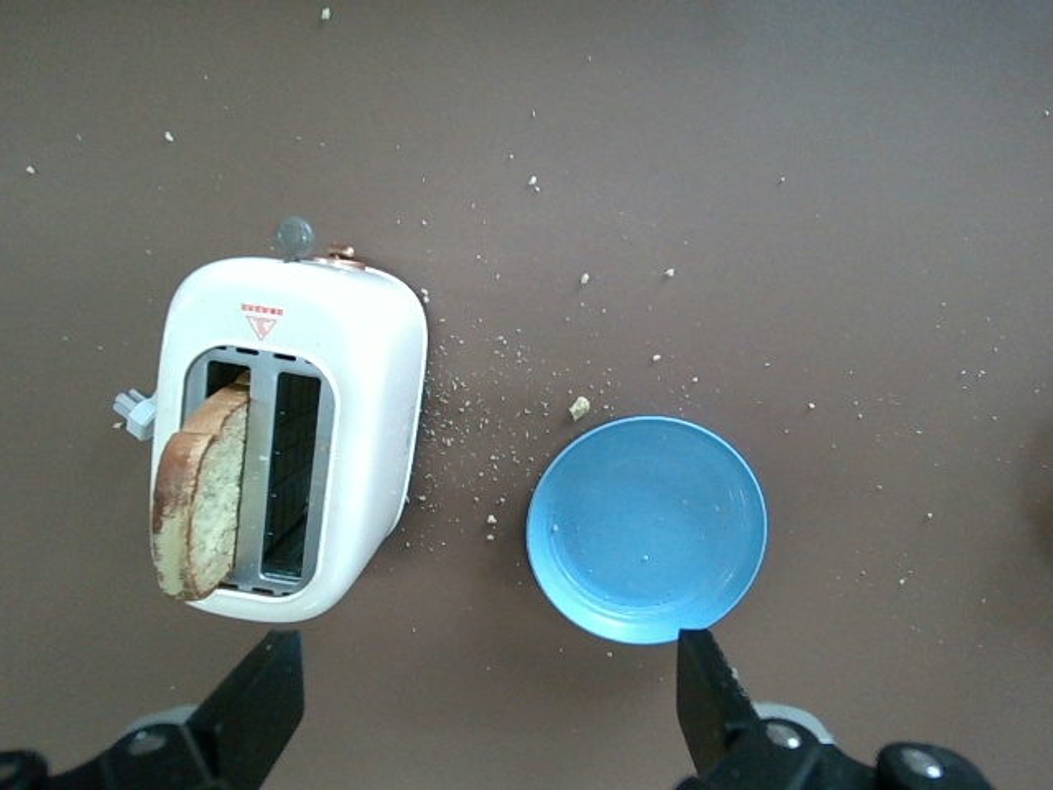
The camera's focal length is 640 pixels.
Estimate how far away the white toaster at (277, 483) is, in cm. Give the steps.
Physical size ≈ 21.9 cm
Edge pixels: (260, 619), (306, 258)
Apparent size = sqrt((306 - 260)^2 + (619 - 258)^2) = 364 px
Distance from the camera = focal length * physical size / apparent size = 640 * 21.9 / 364 = 38.5 cm
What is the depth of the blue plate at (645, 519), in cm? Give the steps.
Physical size ≈ 19.6 cm
Edge pixels: (527, 529), (765, 529)
Apparent size = 765 - 527 = 238 px
Distance from the camera = focal length * physical size / apparent size = 640 * 19.6 / 238 = 52.7 cm
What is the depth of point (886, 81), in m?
0.483
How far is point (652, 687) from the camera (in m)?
0.573
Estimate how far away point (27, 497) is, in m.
0.546
